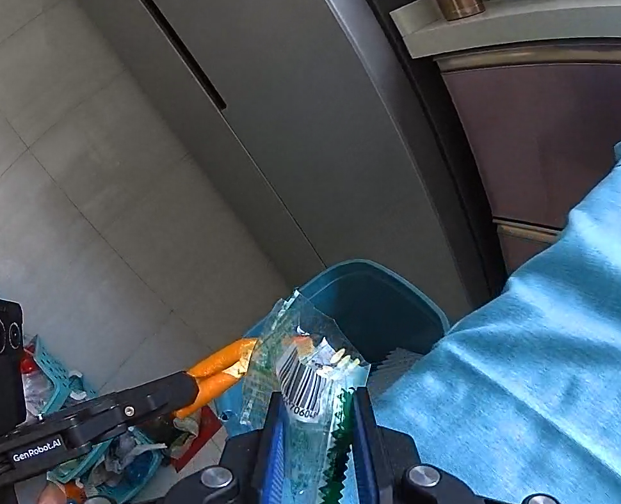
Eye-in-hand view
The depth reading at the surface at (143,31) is 85.6 cm.
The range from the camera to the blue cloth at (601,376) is 13.1 cm.
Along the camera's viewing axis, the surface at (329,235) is 102.0 cm out.
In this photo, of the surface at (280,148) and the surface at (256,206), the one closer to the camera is the surface at (280,148).
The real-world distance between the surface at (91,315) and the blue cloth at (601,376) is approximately 139.1 cm.
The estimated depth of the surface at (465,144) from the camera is 65.7 cm.
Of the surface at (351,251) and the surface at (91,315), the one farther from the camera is the surface at (91,315).
